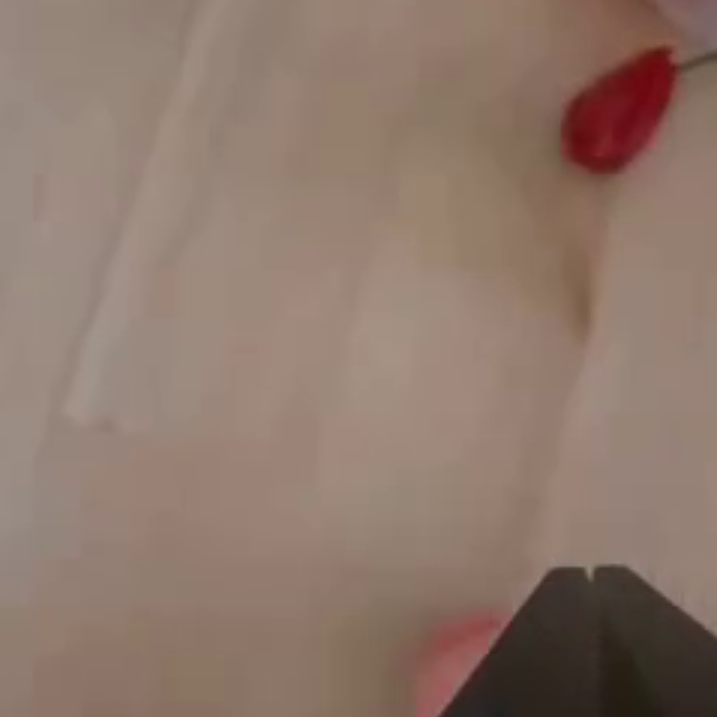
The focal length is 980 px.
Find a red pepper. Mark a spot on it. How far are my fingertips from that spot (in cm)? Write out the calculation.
Where the fingertips would meet: pixel (596, 599), depth ≈ 10.9 cm
Red pepper: pixel (622, 109), depth ≈ 19.9 cm
Forward = object depth − fingertip depth = 19.9 − 10.9 = 9.0 cm
Right of the fingertips ≈ 1.4 cm
Down from the fingertips ≈ -8.5 cm
Straight-line distance = √(forward² + right² + down²) = √(9.0² + 1.4² + (-8.5)²) = 12.5 cm
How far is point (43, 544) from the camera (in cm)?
16.8
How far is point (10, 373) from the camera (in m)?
0.172
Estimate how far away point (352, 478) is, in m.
0.182
